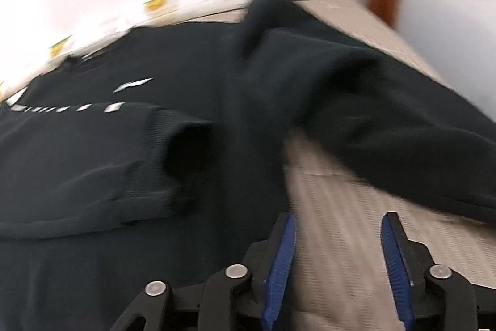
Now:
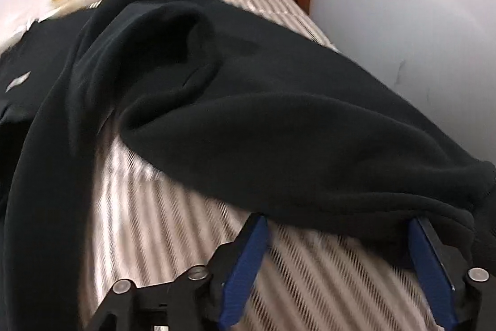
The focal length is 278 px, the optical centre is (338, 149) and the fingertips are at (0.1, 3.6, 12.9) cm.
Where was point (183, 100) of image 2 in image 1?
[368, 124]
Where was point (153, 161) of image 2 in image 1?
[360, 169]
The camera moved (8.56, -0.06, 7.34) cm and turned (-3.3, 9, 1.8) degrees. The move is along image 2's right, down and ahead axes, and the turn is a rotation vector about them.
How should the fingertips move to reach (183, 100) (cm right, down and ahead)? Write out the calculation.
In image 1: (368, 124)
Lens distortion: too large to triangulate
Estimated depth ≈ 14.6 cm
Right of the camera ≈ -9.3 cm
Down from the camera ≈ -3.0 cm
Offset = (right, down, depth) − fingertips = (-9.3, -3.0, 14.6) − (0.1, 3.6, 12.9) = (-9.4, -6.6, 1.7) cm
Would the fingertips close on that exact spot? no
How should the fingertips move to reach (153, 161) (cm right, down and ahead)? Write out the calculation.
In image 1: (360, 169)
Lens distortion: too large to triangulate
Estimated depth ≈ 13.6 cm
Right of the camera ≈ -10.8 cm
Down from the camera ≈ 0.7 cm
Offset = (right, down, depth) − fingertips = (-10.8, 0.7, 13.6) − (0.1, 3.6, 12.9) = (-10.9, -2.9, 0.7) cm
Would the fingertips close on that exact spot? no
